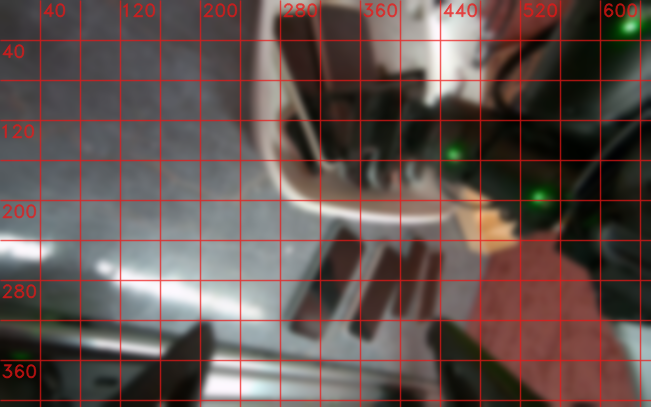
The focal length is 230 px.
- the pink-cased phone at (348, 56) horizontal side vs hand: right
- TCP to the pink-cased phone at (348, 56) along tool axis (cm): 23.4
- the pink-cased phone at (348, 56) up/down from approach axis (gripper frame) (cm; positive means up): +10.9
